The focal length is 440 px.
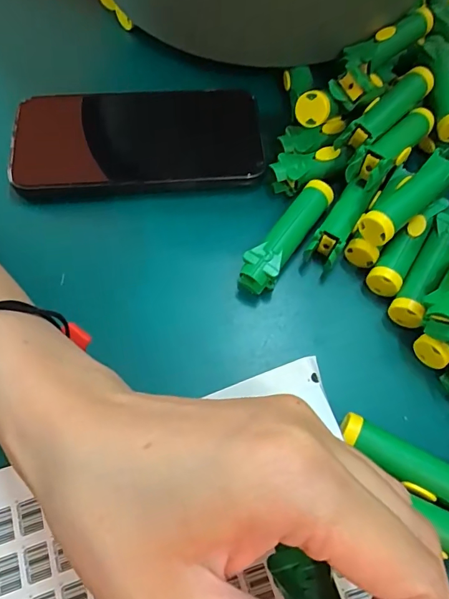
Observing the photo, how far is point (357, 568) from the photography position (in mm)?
108

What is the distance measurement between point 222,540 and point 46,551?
134 millimetres

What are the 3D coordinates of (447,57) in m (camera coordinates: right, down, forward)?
(0.151, -0.164, 0.300)

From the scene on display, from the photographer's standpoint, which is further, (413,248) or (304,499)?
(413,248)

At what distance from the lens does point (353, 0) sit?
0.882 ft

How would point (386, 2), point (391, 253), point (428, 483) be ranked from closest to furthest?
point (428, 483)
point (391, 253)
point (386, 2)

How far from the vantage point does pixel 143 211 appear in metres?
0.293

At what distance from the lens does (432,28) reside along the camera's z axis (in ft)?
1.053

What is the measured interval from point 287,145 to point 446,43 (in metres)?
0.134

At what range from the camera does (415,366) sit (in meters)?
0.251

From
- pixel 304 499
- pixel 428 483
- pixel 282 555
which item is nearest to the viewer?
pixel 304 499

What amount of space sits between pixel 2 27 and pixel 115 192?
243mm

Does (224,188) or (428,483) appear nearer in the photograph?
(428,483)

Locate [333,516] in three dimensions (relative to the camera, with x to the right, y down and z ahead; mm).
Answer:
(26, 51, 105)

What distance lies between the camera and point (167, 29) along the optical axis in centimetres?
31.1

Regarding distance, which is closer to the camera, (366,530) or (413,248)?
(366,530)

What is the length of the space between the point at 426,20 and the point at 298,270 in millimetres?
212

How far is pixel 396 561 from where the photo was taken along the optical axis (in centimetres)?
10.7

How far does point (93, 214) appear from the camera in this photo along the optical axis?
0.955ft

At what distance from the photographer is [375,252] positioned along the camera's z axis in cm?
25.7

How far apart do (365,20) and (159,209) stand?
0.182 meters

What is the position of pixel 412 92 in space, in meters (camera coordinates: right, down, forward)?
(0.121, -0.133, 0.285)

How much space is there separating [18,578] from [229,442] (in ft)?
0.496
